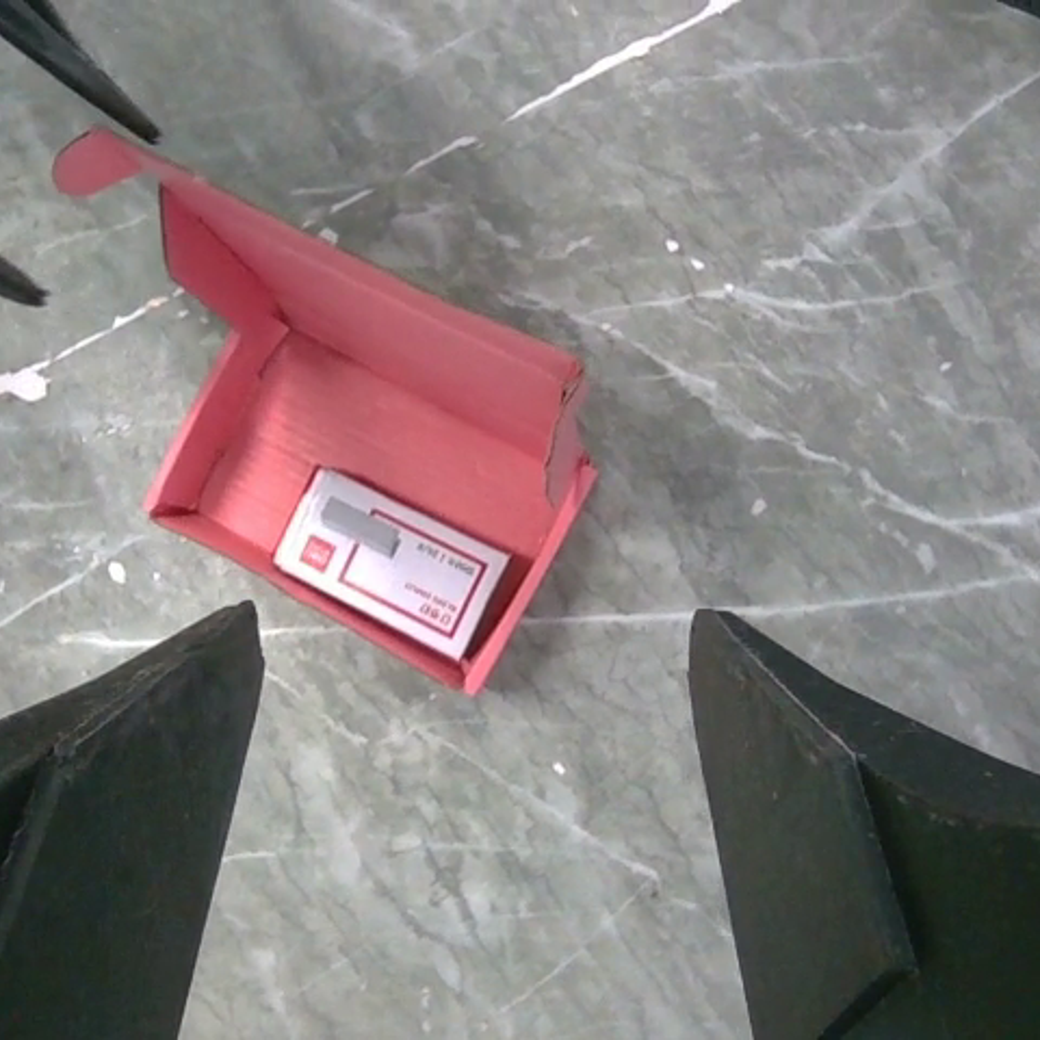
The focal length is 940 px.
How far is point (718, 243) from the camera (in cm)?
31.9
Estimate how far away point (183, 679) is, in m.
0.113
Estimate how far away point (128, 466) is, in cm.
34.2
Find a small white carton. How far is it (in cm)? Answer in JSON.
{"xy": [362, 551], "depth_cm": 30.9}
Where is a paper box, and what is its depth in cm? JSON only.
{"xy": [369, 384], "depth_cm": 33.0}
